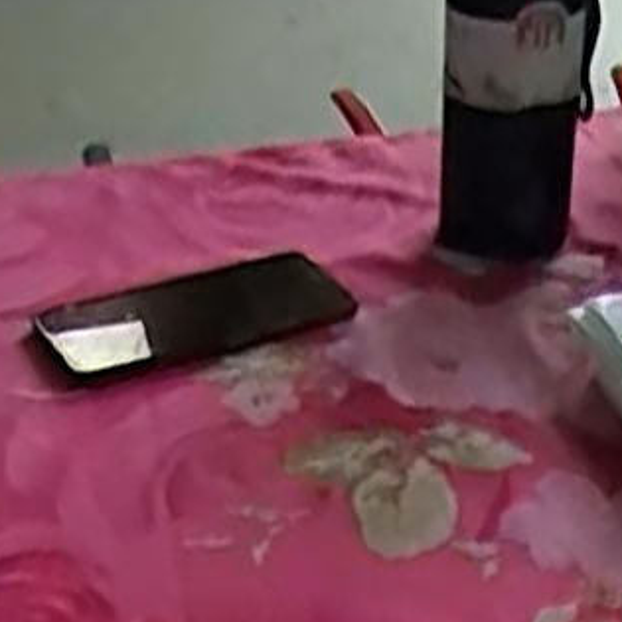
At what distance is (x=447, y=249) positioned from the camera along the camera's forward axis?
791 millimetres

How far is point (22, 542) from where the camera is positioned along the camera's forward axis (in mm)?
599

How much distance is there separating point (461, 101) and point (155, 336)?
0.697 ft

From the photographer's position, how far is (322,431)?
667mm

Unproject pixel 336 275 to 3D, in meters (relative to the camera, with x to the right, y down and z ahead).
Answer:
(0.015, -0.020, 0.802)

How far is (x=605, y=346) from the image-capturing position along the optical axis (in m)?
0.681

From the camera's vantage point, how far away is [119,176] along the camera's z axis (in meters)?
0.842

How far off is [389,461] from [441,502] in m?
0.037

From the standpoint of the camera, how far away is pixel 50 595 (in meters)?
0.572

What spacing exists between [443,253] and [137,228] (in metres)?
0.177

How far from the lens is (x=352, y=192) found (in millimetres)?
861

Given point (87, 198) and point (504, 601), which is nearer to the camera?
point (504, 601)

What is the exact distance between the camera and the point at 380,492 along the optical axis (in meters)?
0.625

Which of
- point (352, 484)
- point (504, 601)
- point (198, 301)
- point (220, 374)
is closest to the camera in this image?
point (504, 601)

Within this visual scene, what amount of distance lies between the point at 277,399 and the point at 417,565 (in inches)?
5.18

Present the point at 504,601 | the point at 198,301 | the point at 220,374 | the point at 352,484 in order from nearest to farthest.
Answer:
the point at 504,601, the point at 352,484, the point at 220,374, the point at 198,301

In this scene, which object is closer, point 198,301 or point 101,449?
point 101,449

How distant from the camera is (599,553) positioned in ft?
1.933

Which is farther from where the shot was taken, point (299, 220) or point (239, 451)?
point (299, 220)

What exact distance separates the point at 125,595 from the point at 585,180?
0.427 m

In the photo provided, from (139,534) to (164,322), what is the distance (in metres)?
0.201

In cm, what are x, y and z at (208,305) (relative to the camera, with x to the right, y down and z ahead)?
(-5.6, -0.3, 78.9)

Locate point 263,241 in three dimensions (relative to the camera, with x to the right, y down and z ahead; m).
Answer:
(-0.025, -0.037, 0.774)
